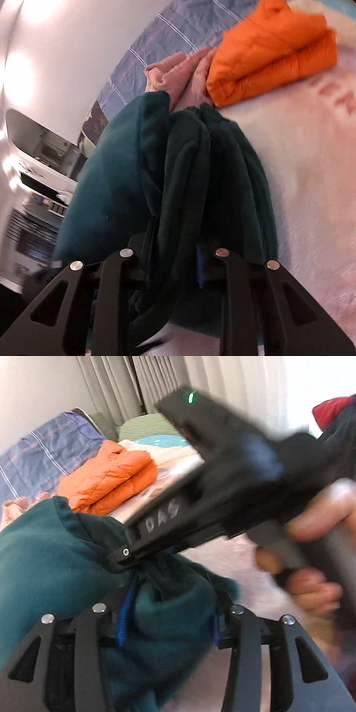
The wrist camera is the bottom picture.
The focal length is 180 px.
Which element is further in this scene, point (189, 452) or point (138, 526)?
point (189, 452)

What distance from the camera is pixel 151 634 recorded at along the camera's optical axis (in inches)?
3.50

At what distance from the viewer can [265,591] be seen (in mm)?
180

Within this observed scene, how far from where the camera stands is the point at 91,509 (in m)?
0.33

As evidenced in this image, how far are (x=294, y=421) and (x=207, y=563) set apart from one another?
0.95m

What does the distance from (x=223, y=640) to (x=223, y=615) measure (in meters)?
0.01

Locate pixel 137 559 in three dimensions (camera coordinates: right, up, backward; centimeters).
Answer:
(-2.5, -1.6, -10.6)

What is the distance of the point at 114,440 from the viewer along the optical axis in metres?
1.13

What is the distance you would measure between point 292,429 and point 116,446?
0.90 meters

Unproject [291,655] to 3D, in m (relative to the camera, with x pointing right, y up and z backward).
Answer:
(0.045, -0.047, -0.046)

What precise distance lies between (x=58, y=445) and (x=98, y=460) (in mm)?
778

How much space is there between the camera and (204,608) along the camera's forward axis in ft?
0.31

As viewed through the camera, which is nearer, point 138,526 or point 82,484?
point 138,526

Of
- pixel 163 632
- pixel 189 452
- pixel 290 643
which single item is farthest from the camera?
pixel 189 452

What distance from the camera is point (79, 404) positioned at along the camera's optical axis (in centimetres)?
101.4

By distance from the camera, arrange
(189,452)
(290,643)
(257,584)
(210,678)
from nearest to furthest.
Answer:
(290,643)
(210,678)
(257,584)
(189,452)

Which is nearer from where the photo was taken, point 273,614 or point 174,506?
point 174,506

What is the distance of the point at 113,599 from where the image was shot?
0.09m

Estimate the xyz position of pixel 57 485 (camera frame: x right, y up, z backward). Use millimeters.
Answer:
(-671, 270, -801)

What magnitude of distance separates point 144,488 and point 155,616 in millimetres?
330

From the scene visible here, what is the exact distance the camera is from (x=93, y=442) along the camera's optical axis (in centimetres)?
93.8

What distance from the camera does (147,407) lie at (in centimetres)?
99.4
